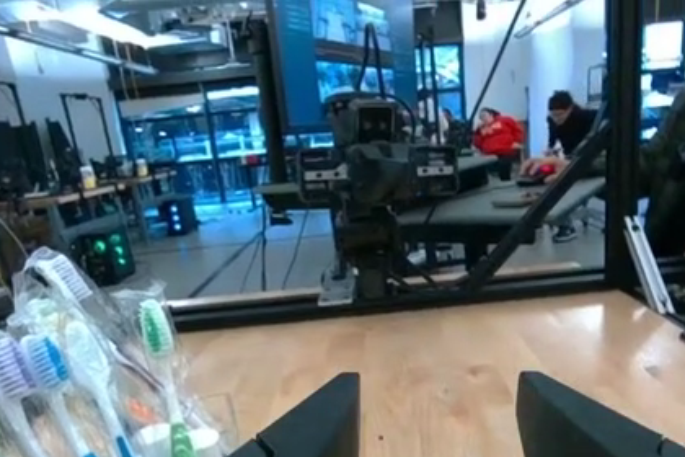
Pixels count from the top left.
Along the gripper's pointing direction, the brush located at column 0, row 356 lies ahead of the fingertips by 11.6 centimeters.
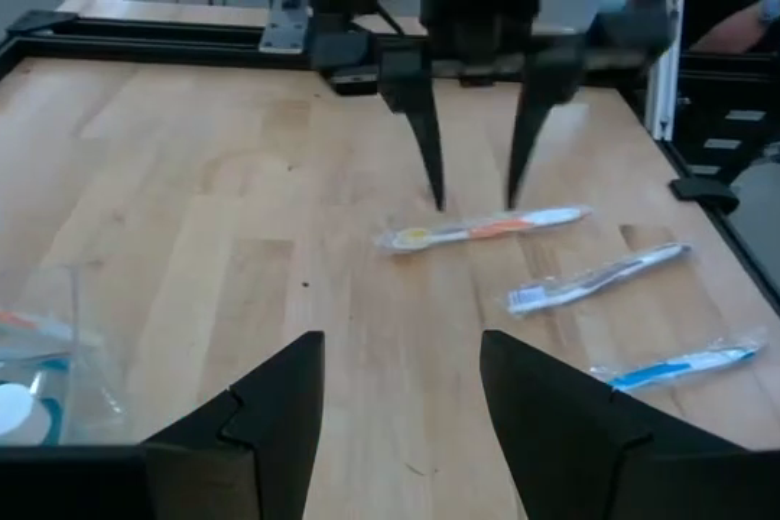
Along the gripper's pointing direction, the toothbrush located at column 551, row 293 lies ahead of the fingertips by 22.2 centimeters.
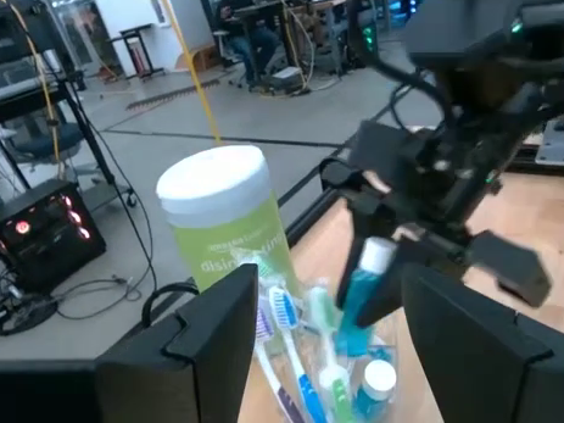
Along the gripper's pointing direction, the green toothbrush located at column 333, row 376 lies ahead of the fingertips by 12.2 centimeters.
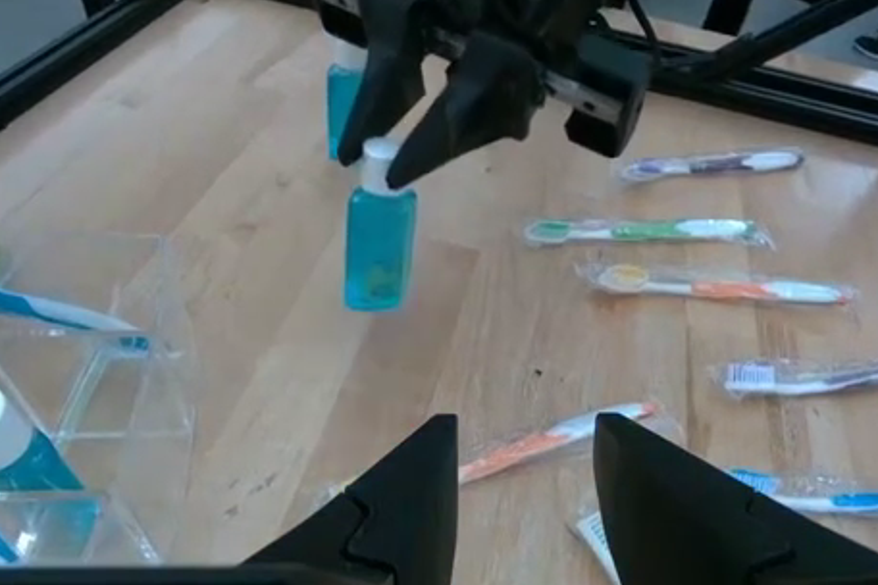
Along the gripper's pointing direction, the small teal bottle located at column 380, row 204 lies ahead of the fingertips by 19.8 centimeters.
